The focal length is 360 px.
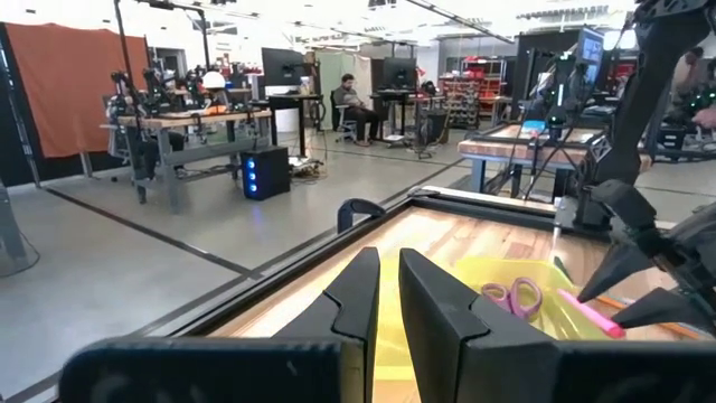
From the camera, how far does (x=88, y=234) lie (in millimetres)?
2911

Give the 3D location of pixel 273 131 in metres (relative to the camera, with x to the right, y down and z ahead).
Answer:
(-1.024, -0.860, 4.276)

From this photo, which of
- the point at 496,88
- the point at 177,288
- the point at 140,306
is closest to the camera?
the point at 140,306

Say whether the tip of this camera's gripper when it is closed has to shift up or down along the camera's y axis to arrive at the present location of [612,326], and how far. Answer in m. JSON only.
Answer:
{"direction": "down", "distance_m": 0.101}

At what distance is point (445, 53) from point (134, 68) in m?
4.273

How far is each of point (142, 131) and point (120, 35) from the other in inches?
54.16

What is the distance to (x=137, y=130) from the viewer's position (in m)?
3.506

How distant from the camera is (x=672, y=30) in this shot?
468mm

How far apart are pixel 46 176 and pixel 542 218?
520.1 centimetres

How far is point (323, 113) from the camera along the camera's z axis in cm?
550.1

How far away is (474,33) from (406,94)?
1.375m

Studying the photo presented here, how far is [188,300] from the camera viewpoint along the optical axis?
6.660ft

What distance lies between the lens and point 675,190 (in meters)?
3.629

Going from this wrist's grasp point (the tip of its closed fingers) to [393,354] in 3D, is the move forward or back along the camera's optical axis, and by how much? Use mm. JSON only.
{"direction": "forward", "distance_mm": 279}

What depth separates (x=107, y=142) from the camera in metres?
4.275

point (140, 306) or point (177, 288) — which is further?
point (177, 288)

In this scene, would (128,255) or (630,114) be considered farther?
(128,255)

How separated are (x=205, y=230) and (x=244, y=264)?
2.642 ft

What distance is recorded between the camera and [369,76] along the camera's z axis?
5.599 m

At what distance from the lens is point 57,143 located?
3.970 meters

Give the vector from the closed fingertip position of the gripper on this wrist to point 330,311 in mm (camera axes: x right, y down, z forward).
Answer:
(-16, 1, -43)

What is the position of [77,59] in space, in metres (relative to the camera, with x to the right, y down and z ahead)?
(-3.079, -1.575, 3.905)

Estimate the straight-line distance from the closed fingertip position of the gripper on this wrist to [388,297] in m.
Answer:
0.402

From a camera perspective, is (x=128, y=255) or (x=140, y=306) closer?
(x=140, y=306)

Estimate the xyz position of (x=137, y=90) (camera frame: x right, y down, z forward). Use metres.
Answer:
(-2.192, -1.122, 3.525)

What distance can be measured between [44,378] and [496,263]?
1.876 metres

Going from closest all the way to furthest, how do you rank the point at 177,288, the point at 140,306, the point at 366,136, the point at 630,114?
the point at 630,114 → the point at 140,306 → the point at 177,288 → the point at 366,136
